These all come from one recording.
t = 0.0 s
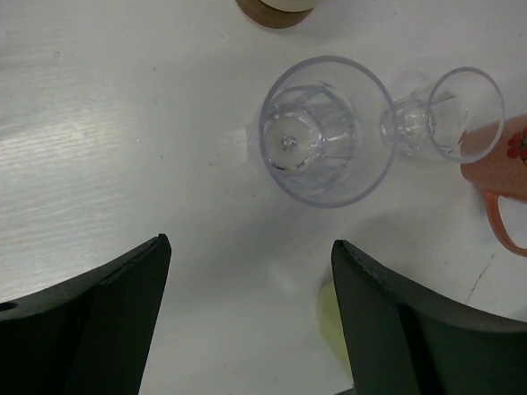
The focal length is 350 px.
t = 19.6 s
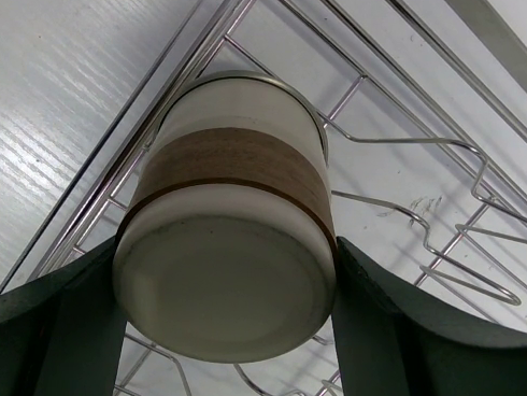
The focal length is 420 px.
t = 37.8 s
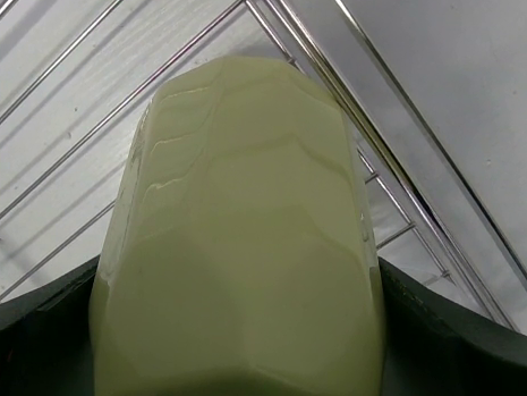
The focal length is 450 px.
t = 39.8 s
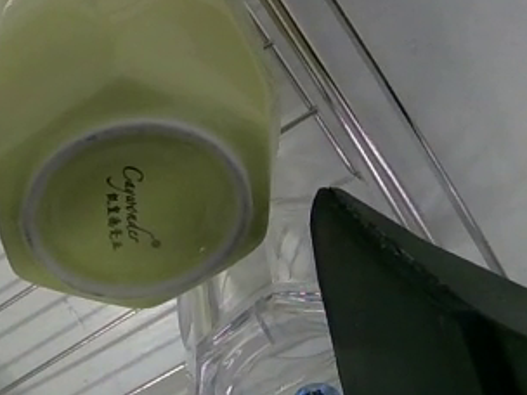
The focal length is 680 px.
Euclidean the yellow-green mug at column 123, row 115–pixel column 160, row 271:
1.6 inches
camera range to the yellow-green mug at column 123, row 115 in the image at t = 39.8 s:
4.9 inches
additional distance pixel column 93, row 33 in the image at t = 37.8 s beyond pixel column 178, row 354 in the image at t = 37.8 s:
4.8 inches
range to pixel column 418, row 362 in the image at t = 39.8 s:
3.9 inches
